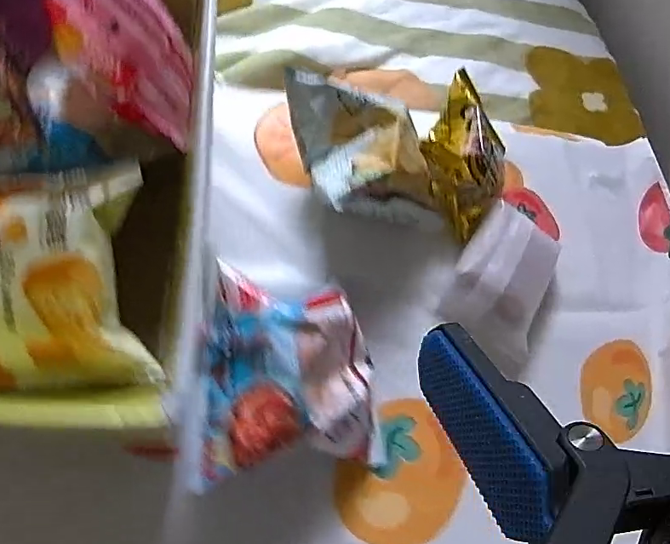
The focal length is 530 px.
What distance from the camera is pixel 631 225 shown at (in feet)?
1.488

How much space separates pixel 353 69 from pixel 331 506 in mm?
615

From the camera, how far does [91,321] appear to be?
221mm

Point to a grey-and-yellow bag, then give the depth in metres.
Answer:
[355,158], 0.336 metres

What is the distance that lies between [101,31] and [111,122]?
0.052m

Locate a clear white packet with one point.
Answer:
[500,277]

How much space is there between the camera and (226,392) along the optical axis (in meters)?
0.243

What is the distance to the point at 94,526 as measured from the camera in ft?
0.826

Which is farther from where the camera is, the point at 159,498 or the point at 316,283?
the point at 316,283

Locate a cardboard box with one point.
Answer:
(193,133)

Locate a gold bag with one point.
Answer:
(466, 158)

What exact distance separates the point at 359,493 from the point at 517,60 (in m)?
0.782

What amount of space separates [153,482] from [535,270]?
0.293 meters

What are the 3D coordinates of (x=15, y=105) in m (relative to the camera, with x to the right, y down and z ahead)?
(-0.169, -0.087, 0.229)

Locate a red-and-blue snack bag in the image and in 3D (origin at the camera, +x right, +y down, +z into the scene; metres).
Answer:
(287, 388), at (-0.021, 0.057, 0.248)

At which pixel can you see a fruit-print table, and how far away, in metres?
(619, 397), 0.373 metres

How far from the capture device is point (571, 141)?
49.5 centimetres

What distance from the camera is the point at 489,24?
86.5 centimetres

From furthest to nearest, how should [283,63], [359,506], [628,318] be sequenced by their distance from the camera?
[283,63] > [628,318] > [359,506]

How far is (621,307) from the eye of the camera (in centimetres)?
41.1

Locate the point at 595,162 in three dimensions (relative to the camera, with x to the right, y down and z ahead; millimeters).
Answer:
(278, -99, 487)

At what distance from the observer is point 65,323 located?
217 mm

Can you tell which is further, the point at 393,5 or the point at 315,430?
the point at 393,5
